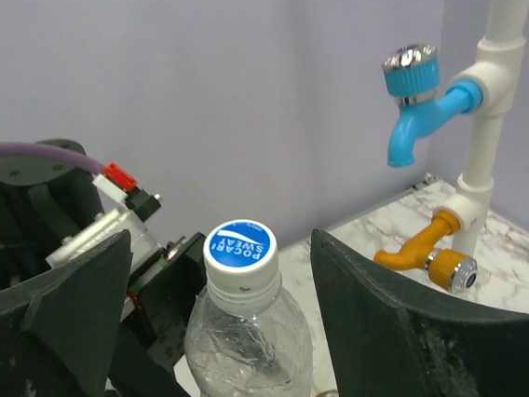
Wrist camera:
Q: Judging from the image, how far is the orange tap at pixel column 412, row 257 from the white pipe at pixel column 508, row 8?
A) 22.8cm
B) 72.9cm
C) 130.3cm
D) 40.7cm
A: A
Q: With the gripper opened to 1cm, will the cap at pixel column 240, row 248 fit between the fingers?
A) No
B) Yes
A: A
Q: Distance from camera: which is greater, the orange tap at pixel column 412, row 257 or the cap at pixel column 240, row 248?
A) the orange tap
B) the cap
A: A
